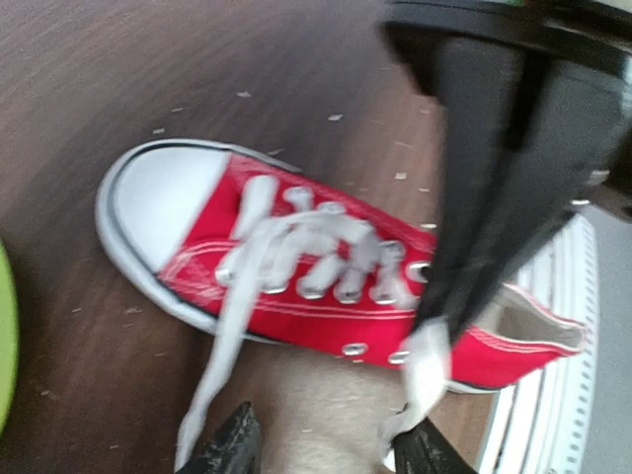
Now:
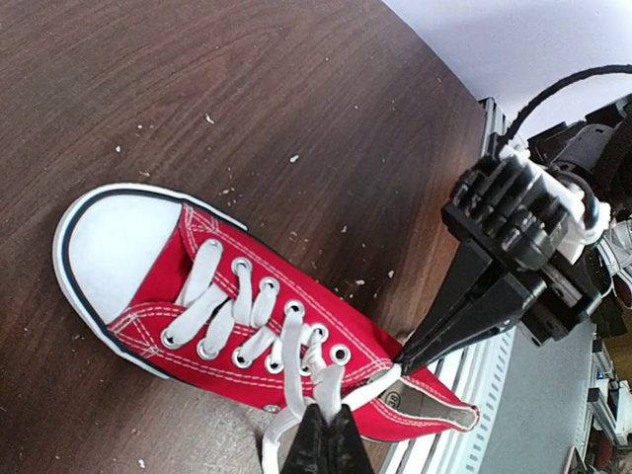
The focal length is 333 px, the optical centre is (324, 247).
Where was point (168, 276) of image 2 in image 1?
[219, 215]
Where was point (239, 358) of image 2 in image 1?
[306, 289]
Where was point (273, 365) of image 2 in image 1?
[346, 295]
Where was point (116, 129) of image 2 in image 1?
[154, 116]
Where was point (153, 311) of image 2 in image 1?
[206, 247]
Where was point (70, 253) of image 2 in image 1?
[116, 202]
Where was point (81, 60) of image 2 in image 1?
[111, 68]
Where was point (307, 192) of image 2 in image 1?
[355, 145]
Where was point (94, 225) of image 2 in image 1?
[138, 175]
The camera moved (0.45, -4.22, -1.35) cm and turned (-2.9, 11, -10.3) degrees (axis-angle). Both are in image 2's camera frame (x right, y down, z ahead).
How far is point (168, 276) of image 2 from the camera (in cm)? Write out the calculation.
Match in image 1: (219, 215)
Lens distortion: too large to triangulate
Estimated depth ~ 13.5 cm
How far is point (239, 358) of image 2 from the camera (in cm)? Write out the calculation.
Match in image 1: (306, 289)
Lens distortion: too large to triangulate
Estimated depth ~ 14.0 cm
